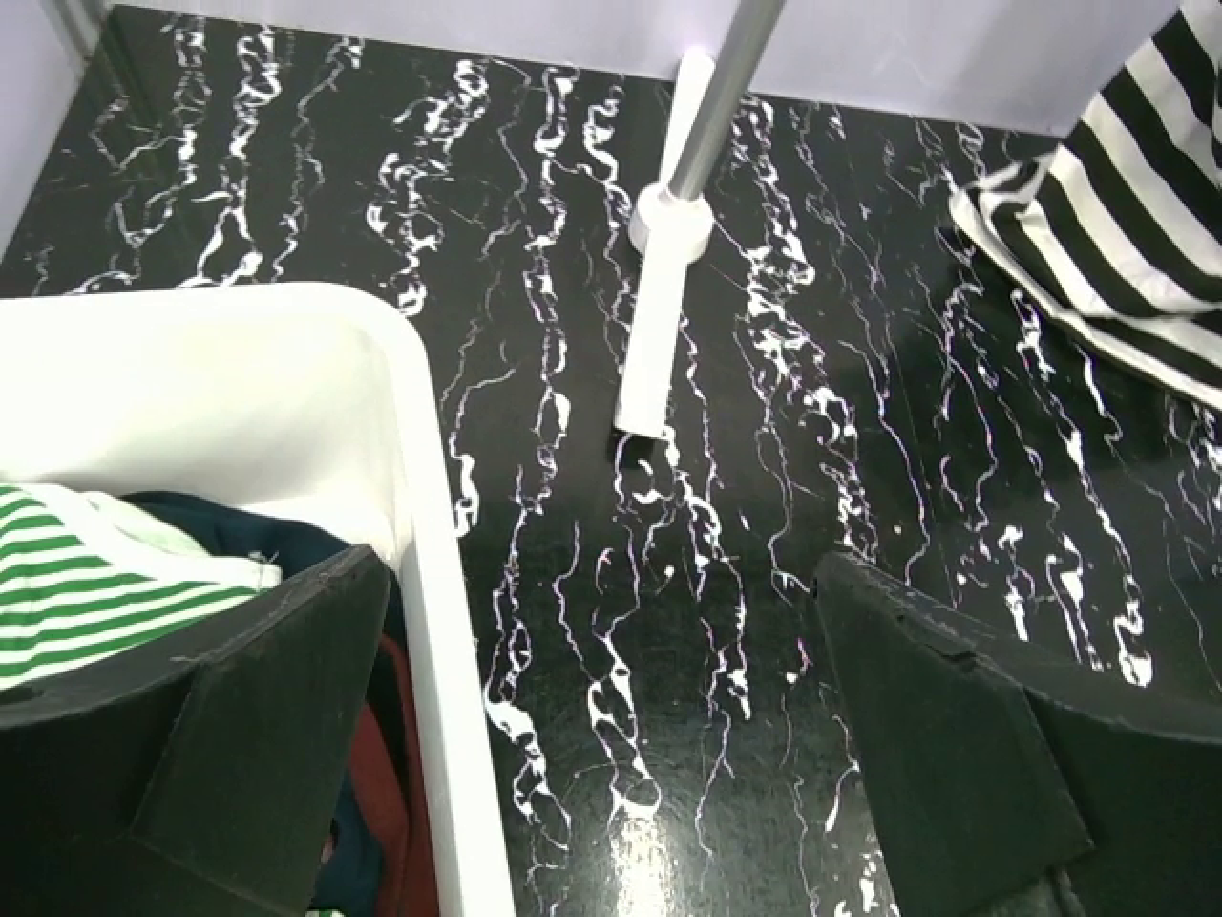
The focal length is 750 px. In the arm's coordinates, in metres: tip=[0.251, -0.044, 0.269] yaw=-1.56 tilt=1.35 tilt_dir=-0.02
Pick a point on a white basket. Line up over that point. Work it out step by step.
White basket: pixel (436, 553)
Spot straight below the gripper: (522, 736)
Error right in the image ~ -0.041 m
Error up in the image ~ 0.034 m
Image right, in the arm's axes = (cos(yaw), sin(yaw)) = (cos(-1.56), sin(-1.56)) = (0.011, -1.000)
Image up, in the arm's axes = (-sin(yaw), cos(yaw)) = (1.000, 0.011)
Move = error right * image right + error up * image up = -0.041 * (0.011, -1.000) + 0.034 * (1.000, 0.011) = (0.034, 0.041) m
New position = tip + move = (0.251, -0.044) + (0.034, 0.041) = (0.285, -0.003) m
Length of the move = sqrt(0.034**2 + 0.041**2) = 0.053 m
Lined up before moving (within 0.02 m)? 0.053 >= 0.02, so no
